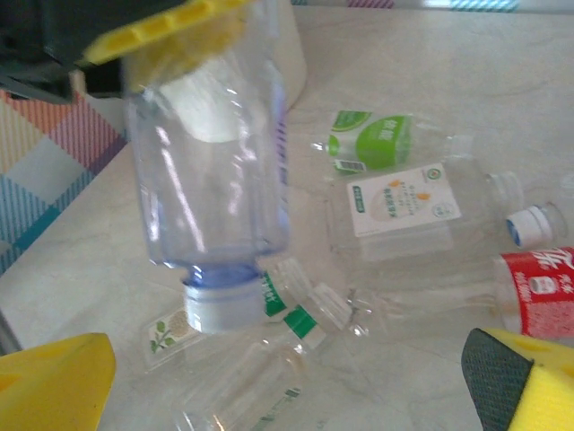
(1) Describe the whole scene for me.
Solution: Several clear plastic bottles are lying on a pale surface, some with green, white or red labels. Another clear bottle with a white cap is upside down near the camera. Parts of a yellow and black gripper show at the edges, and there is a colourful patterned surface on the left.
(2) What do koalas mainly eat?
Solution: Koalas mainly eat eucalyptus leaves.
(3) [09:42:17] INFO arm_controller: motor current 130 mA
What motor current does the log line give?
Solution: The log line gives a motor current of 130 mA.
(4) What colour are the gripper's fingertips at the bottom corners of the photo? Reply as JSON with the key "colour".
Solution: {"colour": "yellow"}
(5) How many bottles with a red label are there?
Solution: There is one bottle with a red label.
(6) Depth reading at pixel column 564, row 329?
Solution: 22.8 centimeters.
